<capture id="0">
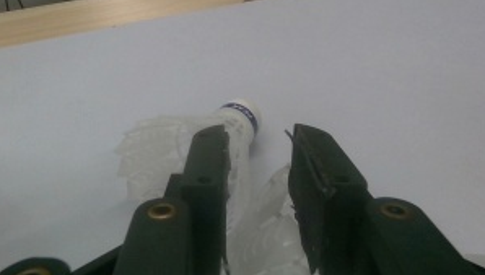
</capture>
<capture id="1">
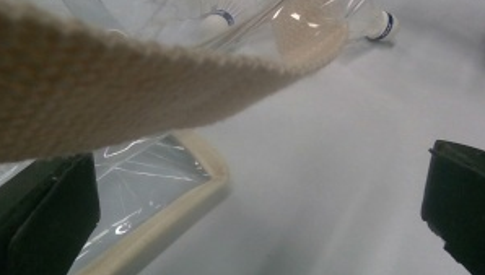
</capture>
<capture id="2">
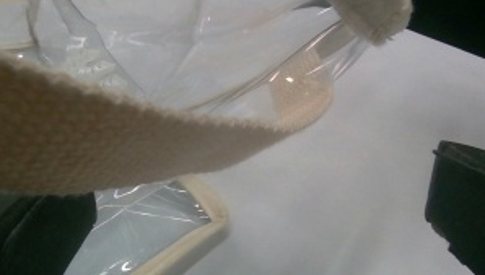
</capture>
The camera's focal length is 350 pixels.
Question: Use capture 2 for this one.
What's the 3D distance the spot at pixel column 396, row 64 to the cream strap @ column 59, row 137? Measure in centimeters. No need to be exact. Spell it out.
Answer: Forty-seven centimetres

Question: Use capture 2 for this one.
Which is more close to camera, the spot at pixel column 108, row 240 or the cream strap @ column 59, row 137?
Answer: The cream strap @ column 59, row 137

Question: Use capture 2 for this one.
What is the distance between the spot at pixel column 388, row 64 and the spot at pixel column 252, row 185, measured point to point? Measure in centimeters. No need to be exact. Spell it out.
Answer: Thirty centimetres

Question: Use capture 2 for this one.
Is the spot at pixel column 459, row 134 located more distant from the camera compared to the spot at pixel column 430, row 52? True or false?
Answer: False

